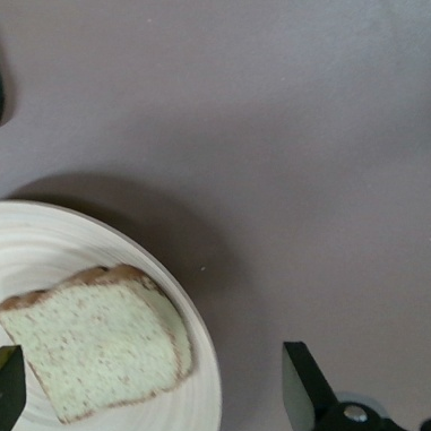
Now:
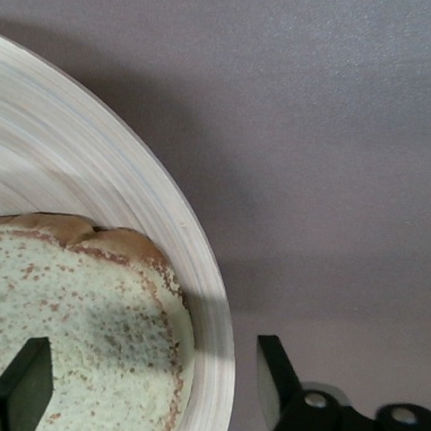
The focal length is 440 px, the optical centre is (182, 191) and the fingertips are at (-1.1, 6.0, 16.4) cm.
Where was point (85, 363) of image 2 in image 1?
[126, 343]
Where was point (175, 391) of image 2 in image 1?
[172, 342]
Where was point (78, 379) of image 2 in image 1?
[127, 353]
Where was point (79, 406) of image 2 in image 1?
[134, 369]
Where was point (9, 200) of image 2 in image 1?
[62, 272]
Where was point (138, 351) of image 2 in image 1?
[145, 326]
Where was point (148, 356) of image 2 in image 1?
[151, 327]
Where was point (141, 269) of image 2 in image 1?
[126, 283]
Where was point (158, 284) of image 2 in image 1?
[138, 288]
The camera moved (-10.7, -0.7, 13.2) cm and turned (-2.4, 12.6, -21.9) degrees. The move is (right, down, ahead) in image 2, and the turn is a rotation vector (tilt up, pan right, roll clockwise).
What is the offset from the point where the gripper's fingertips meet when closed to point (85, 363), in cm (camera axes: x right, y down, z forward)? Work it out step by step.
In image 1: (126, 343)
Lens distortion: small
Without the rotation = (126, 343) rotated by (2.4, -12.6, 21.9) degrees = (-27, 280)
Parallax in x = -27 - 85 = -112 px
Pixels from centre = -27 - 182 = -209 px
Depth = (focal length * move right - pixels from centre * move ahead) / parallax = (440 * (-10.7) - (-209) * 13.2) / (-112) = (-4708 - (-2758.8)) / (-112) = -1949.2 / (-112) = 17.4 cm
Right of the camera = (x - centre x) * depth / focal length = (85 - 182) * 17.4 / 440 = -3.8 cm
Down from the camera = (y - centre y) * depth / focal length = (363 - 191) * 17.4 / 440 = 6.8 cm
From the fingertips = (right, down, depth) - fingertips = (-3.8, 6.8, 17.4) - (-1.1, 6.0, 16.4) = (-2.7, 0.8, 1.0) cm
Would closing now pinch that exact spot? maybe
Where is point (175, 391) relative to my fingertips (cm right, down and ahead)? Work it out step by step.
In image 1: (172, 342)
Lens distortion: small
Without the rotation = (172, 342) rotated by (2.4, -12.6, 21.9) degrees = (21, 294)
Parallax in x = 21 - 175 = -154 px
Pixels from centre = 21 - 182 = -161 px
Depth = (focal length * move right - pixels from centre * move ahead) / parallax = (440 * (-10.7) - (-161) * 13.2) / (-154) = (-4708 - (-2125.2)) / (-154) = -2582.8 / (-154) = 16.8 cm
Right of the camera = (x - centre x) * depth / focal length = (175 - 182) * 16.8 / 440 = -0.3 cm
Down from the camera = (y - centre y) * depth / focal length = (391 - 191) * 16.8 / 440 = 7.6 cm
From the fingertips = (right, down, depth) - fingertips = (-0.3, 7.6, 16.8) - (-1.1, 6.0, 16.4) = (0.8, 1.6, 0.4) cm
Would closing now pinch that exact spot? maybe
